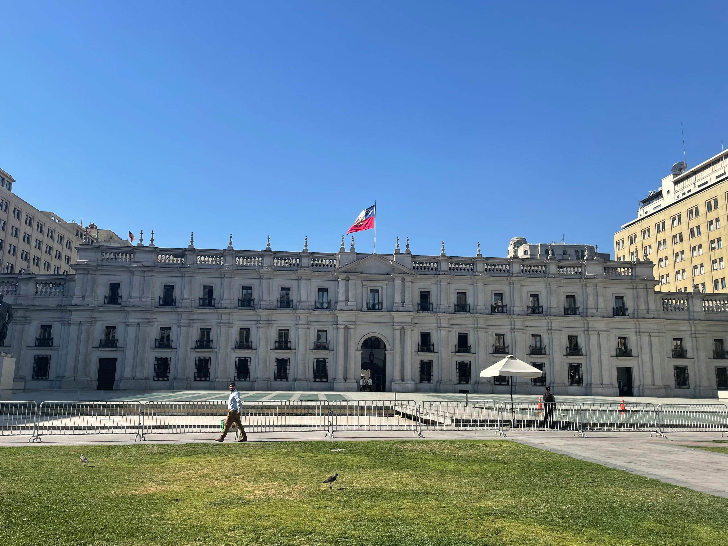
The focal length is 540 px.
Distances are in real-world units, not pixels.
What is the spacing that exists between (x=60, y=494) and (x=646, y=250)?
83.9 metres

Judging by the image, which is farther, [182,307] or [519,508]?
[182,307]

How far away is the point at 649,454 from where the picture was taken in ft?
49.3

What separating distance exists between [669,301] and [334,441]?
46.8m

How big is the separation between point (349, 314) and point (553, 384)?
64.7 ft

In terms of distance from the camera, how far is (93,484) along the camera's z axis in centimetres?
1043

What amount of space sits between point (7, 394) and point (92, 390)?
20.4 metres

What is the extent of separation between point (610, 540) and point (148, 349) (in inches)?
1858

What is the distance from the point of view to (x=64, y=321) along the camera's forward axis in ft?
159

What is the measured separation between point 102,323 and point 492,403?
35.9 m

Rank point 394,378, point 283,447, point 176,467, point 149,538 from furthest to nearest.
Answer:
point 394,378 > point 283,447 > point 176,467 > point 149,538

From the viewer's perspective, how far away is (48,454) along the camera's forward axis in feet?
45.9

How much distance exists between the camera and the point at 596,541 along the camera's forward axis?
722 centimetres

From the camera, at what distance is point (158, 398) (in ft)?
115

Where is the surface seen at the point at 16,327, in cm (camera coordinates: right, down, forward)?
(-3049, 483, 4802)

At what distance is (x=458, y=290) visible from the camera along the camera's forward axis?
51.5m

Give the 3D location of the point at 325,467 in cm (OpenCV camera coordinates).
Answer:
(-89, 448, 1250)

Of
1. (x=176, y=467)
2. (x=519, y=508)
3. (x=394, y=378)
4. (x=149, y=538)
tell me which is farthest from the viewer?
(x=394, y=378)

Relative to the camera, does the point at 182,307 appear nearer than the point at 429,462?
No

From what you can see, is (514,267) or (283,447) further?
(514,267)

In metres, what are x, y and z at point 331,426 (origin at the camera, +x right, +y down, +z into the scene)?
(-1.12, 5.35, 18.96)

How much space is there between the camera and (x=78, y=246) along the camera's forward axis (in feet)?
163

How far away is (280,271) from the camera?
5033cm
